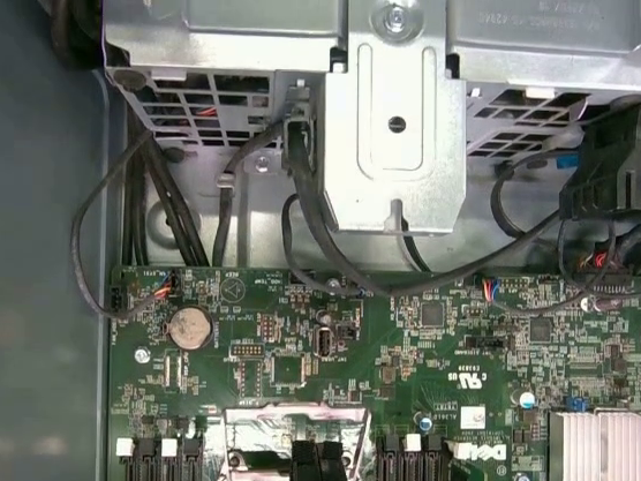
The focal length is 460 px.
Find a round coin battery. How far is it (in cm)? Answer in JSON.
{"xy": [189, 327], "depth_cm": 22.2}
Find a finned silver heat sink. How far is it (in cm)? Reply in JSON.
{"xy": [598, 453], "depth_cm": 22.9}
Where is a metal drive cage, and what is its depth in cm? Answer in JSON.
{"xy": [394, 128], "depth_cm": 15.4}
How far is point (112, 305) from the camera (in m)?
0.219
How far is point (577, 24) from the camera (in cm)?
15.7
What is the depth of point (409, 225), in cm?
15.2
